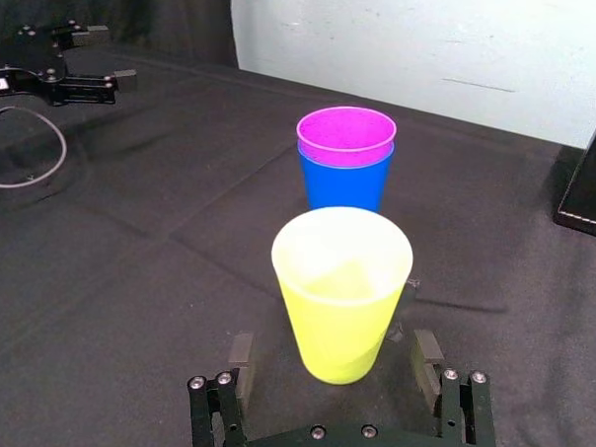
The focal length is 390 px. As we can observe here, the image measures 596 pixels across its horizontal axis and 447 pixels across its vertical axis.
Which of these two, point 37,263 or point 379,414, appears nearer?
point 379,414

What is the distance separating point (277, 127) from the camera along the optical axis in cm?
46.3

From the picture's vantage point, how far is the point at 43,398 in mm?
213

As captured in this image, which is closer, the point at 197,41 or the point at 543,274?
the point at 543,274

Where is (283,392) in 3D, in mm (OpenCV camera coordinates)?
(-8, 92, 211)

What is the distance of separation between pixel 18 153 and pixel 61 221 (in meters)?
0.164

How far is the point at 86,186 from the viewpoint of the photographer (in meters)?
0.378

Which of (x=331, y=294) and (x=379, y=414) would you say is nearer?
(x=379, y=414)

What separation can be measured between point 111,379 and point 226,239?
12.7 centimetres

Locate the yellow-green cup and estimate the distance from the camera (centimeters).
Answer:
(341, 290), 22.5 centimeters

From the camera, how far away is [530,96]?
24.62 inches

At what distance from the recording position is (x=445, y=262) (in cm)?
28.1

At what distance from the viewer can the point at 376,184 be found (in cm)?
24.9

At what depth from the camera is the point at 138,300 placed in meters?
0.266

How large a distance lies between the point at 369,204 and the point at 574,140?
21.81 inches

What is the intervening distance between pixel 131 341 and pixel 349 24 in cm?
72.7

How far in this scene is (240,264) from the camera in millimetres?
288

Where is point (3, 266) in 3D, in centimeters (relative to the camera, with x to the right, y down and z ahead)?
(-22.2, 3.3, 29.6)
